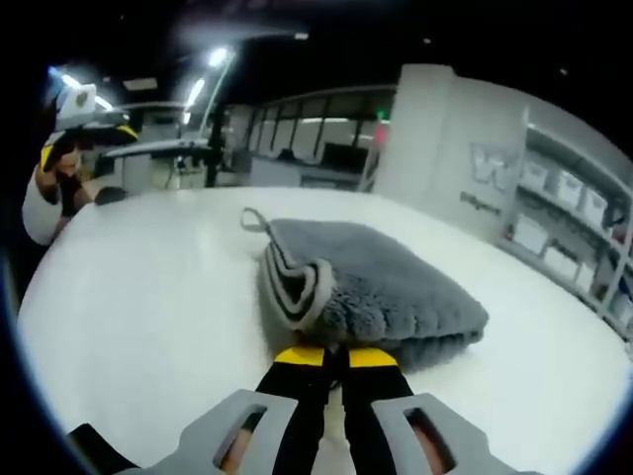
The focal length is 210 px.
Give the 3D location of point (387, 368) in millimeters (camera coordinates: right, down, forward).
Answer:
(24, 52, 76)

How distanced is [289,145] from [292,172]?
9.330ft

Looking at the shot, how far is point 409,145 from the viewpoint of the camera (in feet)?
7.21

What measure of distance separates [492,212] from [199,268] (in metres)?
2.61

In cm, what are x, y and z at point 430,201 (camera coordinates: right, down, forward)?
(122.1, -54.6, 229.4)

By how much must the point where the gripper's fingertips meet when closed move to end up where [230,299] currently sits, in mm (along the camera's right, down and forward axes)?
(-97, -9, 37)

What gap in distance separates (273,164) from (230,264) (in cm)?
227.0

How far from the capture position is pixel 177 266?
0.18 m

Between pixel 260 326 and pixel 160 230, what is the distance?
0.23m

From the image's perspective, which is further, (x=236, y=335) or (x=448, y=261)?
(x=448, y=261)

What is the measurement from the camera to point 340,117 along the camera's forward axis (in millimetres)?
3462

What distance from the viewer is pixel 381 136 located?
92.66 inches

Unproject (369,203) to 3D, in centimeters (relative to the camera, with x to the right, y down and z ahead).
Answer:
(14.5, -15.8, 74.9)

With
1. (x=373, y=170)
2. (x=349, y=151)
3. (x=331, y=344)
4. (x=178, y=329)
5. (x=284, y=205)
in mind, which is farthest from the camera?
(x=349, y=151)

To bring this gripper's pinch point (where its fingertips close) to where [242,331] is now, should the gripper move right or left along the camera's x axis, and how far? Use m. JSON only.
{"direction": "left", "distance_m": 0.076}

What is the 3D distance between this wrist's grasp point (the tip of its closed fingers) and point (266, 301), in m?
0.08

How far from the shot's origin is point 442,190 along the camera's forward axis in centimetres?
218.3

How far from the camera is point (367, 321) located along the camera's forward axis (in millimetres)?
95

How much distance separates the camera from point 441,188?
2181 millimetres

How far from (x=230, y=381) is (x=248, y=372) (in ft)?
0.04

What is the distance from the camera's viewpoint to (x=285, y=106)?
4.18 m

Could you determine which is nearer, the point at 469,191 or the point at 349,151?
the point at 469,191

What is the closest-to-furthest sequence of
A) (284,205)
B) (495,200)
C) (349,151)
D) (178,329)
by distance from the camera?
(178,329) → (284,205) → (495,200) → (349,151)

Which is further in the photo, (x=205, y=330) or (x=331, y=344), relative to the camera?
(x=205, y=330)

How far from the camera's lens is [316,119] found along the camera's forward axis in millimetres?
3783

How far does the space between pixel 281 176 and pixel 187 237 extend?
208.8 centimetres

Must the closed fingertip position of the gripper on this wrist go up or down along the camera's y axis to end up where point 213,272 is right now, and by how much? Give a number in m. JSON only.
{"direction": "up", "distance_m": 0.029}
